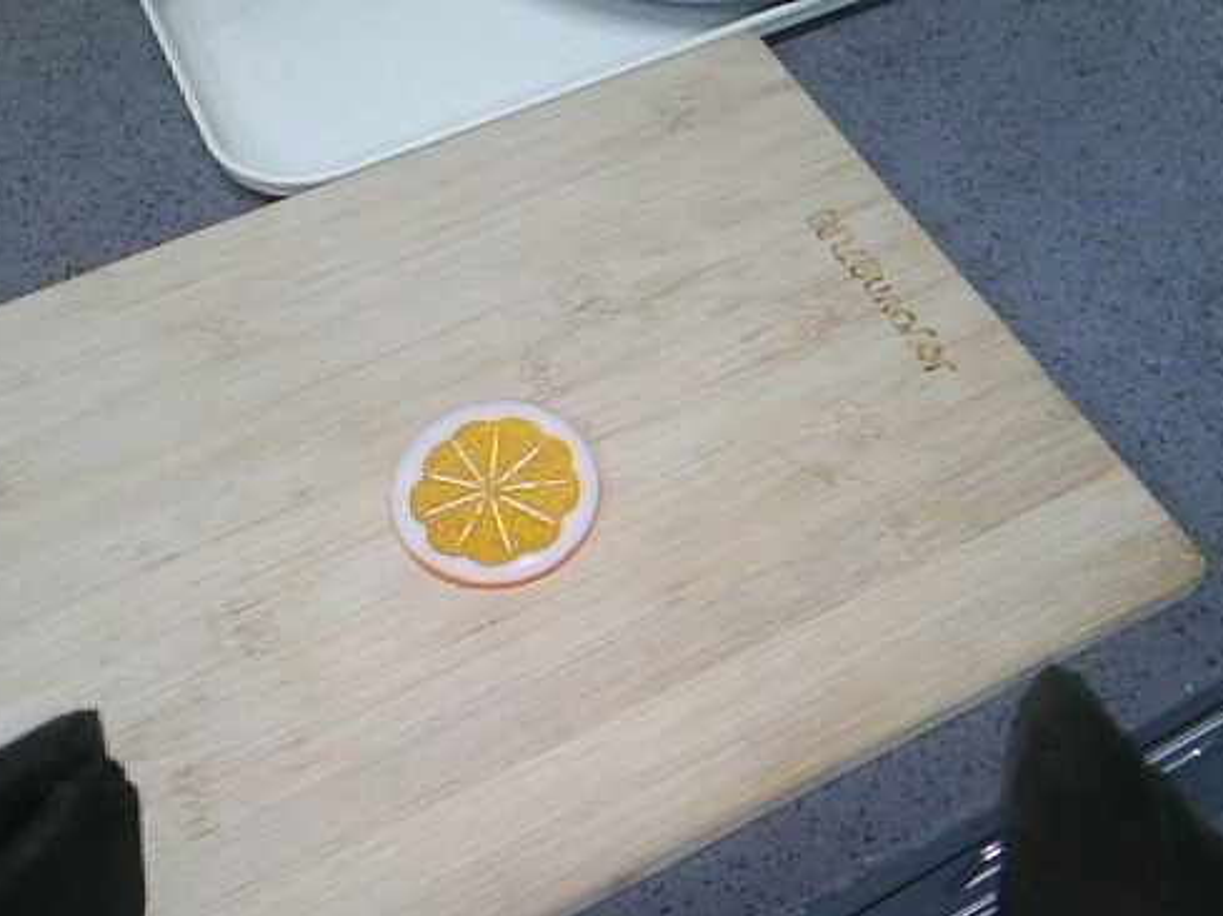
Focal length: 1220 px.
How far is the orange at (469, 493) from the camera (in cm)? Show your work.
Physical size ≈ 5.5 cm
Edge pixels: (393, 493), (596, 493)
Size in the image = 596 - 393 = 203 px
Distance = focal length * physical size / size in the image = 1220 * 5.5 / 203 = 33.1 cm
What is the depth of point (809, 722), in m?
0.304
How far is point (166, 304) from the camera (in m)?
0.373
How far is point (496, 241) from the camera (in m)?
0.382
